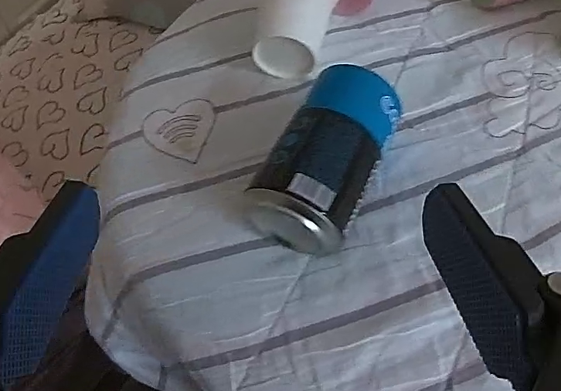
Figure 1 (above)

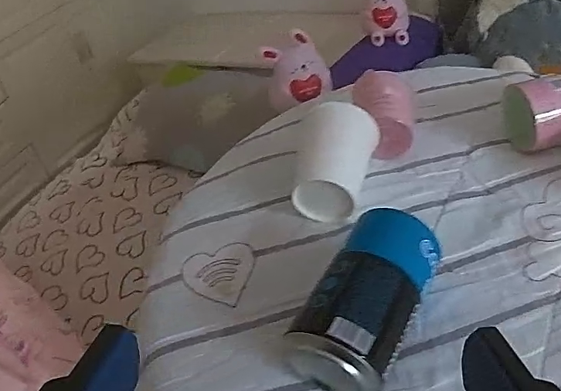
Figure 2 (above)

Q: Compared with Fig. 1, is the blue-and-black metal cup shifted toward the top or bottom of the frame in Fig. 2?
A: Bottom.
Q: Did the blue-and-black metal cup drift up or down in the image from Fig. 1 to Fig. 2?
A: Down.
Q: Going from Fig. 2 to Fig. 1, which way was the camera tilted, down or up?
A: Down.
